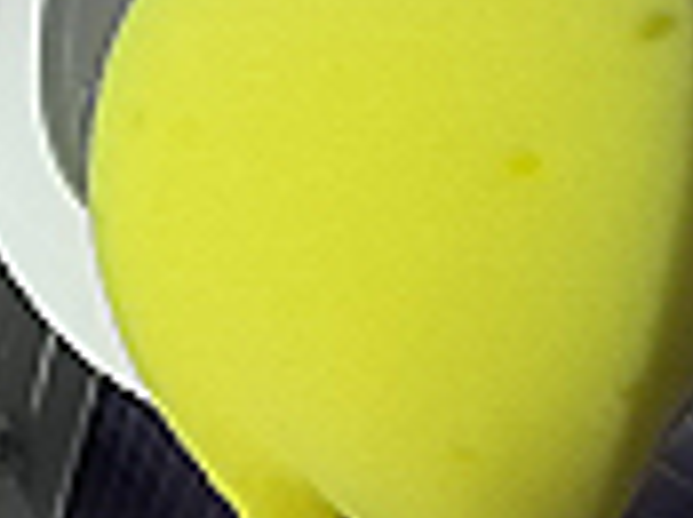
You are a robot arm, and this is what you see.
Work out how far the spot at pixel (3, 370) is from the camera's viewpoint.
41.3 inches
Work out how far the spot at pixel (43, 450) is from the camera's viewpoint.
47.4 inches
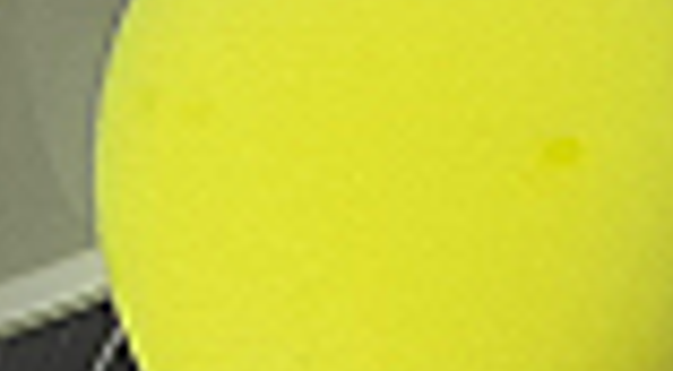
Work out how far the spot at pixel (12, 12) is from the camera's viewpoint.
10.0 inches
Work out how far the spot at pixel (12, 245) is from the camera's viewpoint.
11.4 inches
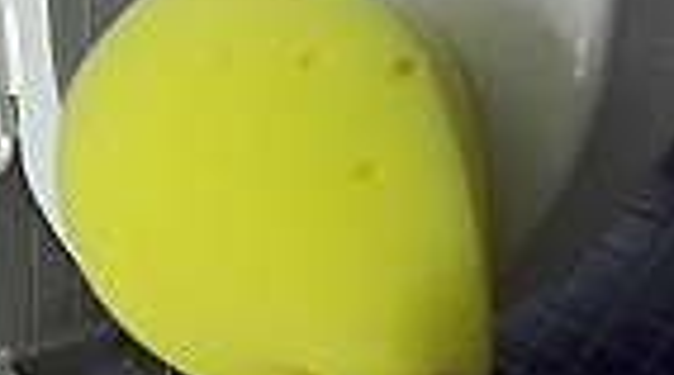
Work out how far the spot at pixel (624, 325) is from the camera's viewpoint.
18.9 inches
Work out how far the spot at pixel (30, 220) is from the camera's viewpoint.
28.8 inches
